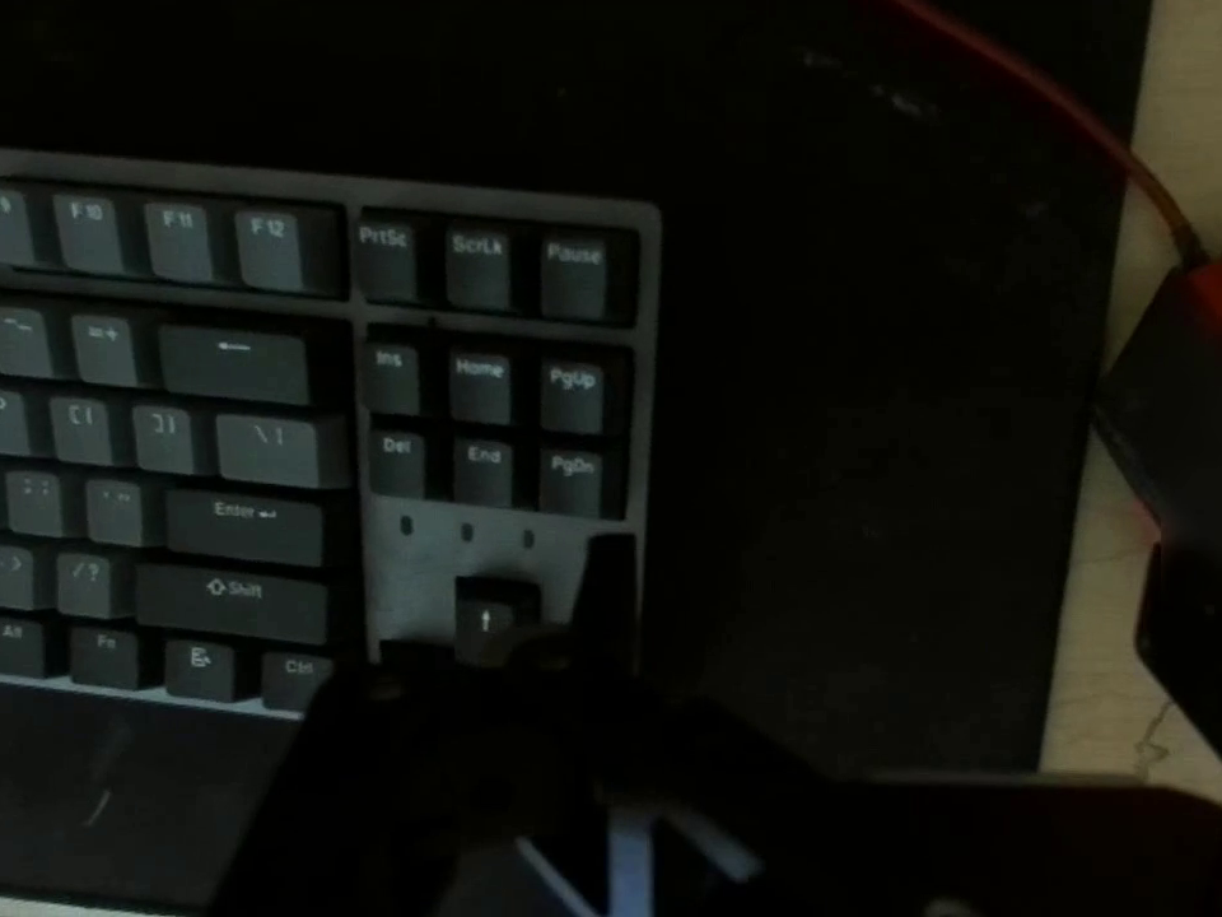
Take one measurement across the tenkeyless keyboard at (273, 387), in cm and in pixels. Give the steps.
True span ~ 12.1 cm
Edges: (248, 709), (290, 174)
Apparent span = sqrt((290 - 248)**2 + (709 - 174)**2) = 537 px
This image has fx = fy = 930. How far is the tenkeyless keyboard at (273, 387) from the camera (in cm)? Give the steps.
Depth = focal length * true span / apparent span = 930 * 12.1 / 537 = 21.0 cm
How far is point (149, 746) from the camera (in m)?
0.252
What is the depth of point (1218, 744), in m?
0.137
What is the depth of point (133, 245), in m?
0.188
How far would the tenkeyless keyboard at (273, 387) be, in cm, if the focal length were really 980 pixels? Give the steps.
Depth = focal length * true span / apparent span = 980 * 12.1 / 537 = 22.1 cm
